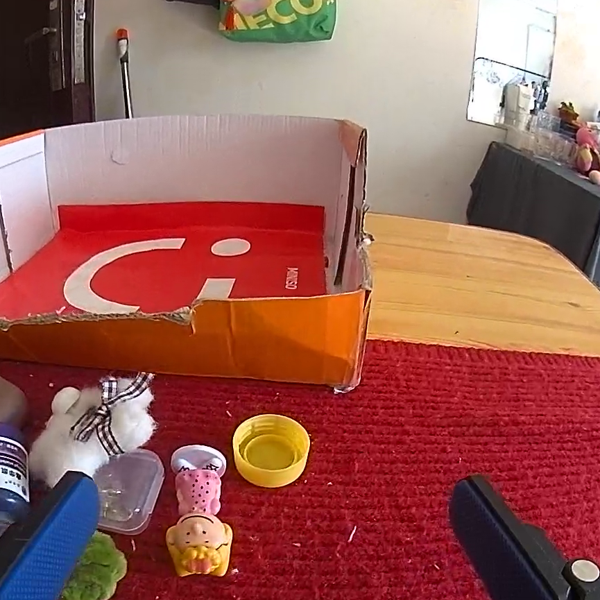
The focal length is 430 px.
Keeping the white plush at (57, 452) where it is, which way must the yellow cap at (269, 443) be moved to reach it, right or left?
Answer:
left
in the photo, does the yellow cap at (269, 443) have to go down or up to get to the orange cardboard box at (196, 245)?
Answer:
up
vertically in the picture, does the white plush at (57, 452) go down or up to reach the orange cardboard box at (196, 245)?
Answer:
up
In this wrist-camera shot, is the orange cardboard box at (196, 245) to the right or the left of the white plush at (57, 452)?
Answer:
right
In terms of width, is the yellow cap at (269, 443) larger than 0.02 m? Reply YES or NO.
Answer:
YES
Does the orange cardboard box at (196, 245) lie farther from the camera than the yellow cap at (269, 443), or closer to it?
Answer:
farther
